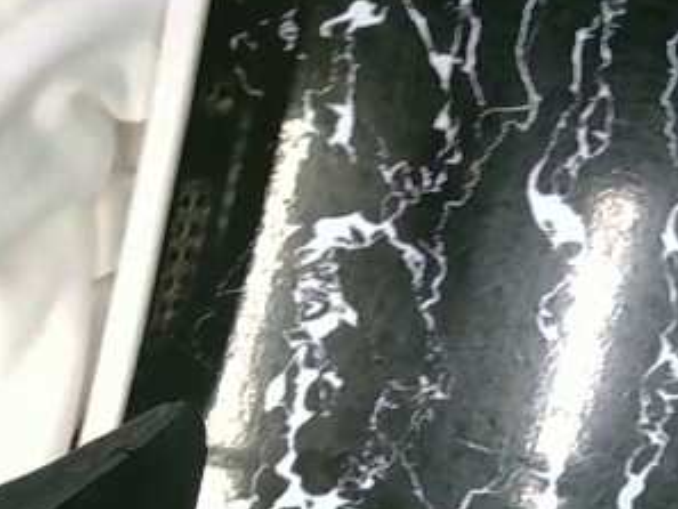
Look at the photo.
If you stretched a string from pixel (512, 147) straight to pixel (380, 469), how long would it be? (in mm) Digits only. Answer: 136
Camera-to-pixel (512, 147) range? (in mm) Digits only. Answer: 327
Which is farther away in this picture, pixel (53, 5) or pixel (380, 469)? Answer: pixel (380, 469)
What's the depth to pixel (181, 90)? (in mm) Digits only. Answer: 250
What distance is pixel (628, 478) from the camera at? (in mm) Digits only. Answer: 340
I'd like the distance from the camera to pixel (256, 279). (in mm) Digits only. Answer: 345
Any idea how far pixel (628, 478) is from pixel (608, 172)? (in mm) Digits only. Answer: 123
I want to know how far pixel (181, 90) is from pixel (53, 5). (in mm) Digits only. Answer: 41
